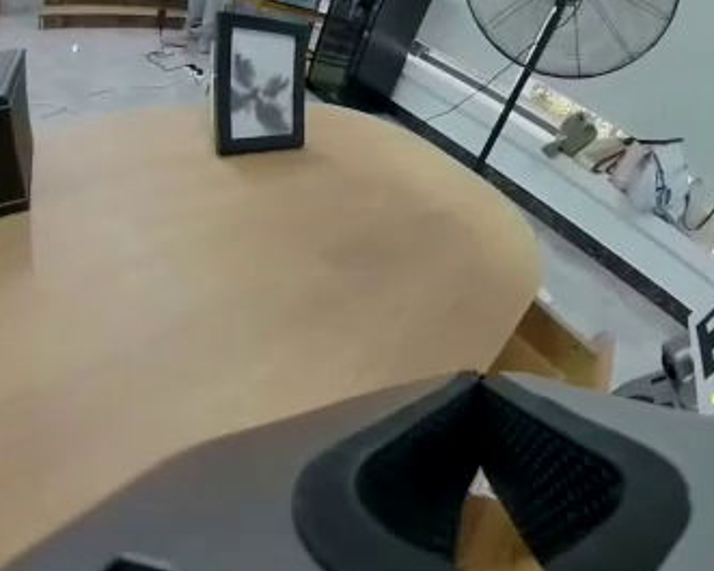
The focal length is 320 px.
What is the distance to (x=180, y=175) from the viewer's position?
316 mm

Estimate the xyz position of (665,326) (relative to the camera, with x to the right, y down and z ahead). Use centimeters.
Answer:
(144.0, 29.2, 113.4)

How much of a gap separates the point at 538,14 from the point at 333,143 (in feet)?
3.446

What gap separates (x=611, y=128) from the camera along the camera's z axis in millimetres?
1146

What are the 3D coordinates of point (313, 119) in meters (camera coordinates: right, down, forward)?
(-0.079, -0.251, 0.481)

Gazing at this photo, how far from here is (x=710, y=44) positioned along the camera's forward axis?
2.039ft

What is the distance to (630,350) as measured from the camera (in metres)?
0.994

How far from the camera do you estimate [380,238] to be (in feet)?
1.079

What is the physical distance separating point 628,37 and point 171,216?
1293 millimetres

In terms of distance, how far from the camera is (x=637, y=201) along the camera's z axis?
3.473 feet

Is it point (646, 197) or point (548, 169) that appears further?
point (548, 169)

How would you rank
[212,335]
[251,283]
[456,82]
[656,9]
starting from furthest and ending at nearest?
1. [456,82]
2. [656,9]
3. [251,283]
4. [212,335]

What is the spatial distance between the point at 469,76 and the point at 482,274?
1.942 meters

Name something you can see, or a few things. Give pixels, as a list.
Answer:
- light wood table (156, 300)

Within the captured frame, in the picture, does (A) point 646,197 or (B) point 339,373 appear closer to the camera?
(B) point 339,373

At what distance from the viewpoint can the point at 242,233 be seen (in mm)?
289

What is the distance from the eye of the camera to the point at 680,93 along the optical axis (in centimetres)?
83.9

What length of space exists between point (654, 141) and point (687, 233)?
1.617 ft
